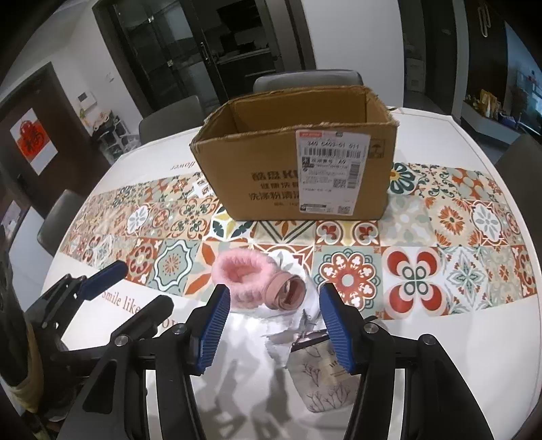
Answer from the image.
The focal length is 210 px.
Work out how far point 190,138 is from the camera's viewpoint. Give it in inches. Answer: Estimated at 24.2 inches.
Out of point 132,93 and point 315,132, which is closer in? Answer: Point 315,132, I think.
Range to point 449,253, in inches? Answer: Roughly 8.5 inches from the viewpoint.
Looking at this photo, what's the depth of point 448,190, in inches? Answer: It's about 10.7 inches away.
